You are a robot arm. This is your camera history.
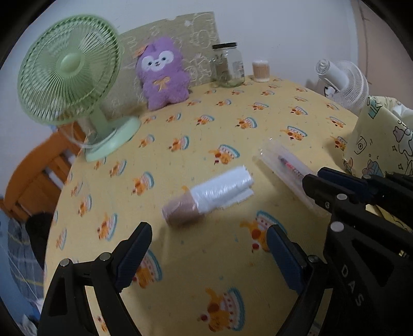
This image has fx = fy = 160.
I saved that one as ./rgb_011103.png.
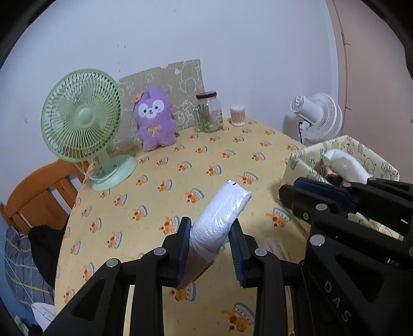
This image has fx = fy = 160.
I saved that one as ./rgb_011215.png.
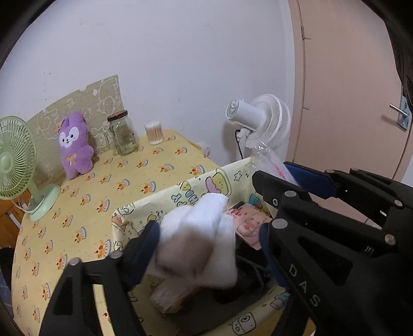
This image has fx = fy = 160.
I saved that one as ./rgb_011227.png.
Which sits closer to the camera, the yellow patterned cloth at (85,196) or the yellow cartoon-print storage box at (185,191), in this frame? Comparing the yellow patterned cloth at (85,196) and the yellow cartoon-print storage box at (185,191), the smaller distance from the camera belongs to the yellow cartoon-print storage box.
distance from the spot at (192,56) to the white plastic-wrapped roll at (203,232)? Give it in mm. The distance of the spot at (192,56) from the white plastic-wrapped roll at (203,232) is about 689 mm.
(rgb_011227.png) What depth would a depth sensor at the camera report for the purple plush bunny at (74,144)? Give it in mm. The purple plush bunny at (74,144) lies at roughly 371 mm from the camera.
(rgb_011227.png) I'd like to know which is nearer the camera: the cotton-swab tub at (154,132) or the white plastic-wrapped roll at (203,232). Out of the cotton-swab tub at (154,132) and the white plastic-wrapped roll at (203,232), closest to the camera is the white plastic-wrapped roll.
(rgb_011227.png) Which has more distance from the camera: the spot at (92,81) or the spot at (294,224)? Looking at the spot at (294,224) and the spot at (92,81), the one further back is the spot at (92,81).
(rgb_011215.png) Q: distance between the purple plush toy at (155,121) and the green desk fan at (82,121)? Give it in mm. The green desk fan at (82,121) lies at a distance from the purple plush toy at (155,121) of about 260 mm.
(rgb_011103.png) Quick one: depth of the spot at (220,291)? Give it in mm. The spot at (220,291) sits 104 mm from the camera.
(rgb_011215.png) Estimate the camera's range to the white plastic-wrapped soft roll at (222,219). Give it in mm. The distance from the camera to the white plastic-wrapped soft roll at (222,219) is 111 mm.
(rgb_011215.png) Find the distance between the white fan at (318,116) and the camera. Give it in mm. Looking through the camera, the white fan at (318,116) is about 594 mm away.
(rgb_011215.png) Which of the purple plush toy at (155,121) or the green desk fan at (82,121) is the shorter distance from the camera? The purple plush toy at (155,121) and the green desk fan at (82,121) differ in depth, and the closer of them is the green desk fan.
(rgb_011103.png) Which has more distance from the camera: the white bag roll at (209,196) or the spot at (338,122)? When the spot at (338,122) and the white bag roll at (209,196) are compared by camera distance, the farther is the spot at (338,122).
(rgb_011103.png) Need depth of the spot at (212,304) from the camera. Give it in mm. From where the picture was taken, the spot at (212,304) is about 98 mm away.
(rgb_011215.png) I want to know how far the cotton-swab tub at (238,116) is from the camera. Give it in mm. The cotton-swab tub at (238,116) has a depth from the camera of 551 mm.
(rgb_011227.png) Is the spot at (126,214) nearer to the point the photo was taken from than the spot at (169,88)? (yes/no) Yes
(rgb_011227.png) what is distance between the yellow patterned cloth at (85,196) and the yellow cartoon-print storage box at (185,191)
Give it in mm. The straight-line distance between the yellow patterned cloth at (85,196) and the yellow cartoon-print storage box at (185,191) is 339 mm.
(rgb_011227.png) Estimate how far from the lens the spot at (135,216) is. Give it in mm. Measured from the camera, the spot at (135,216) is 161 mm away.
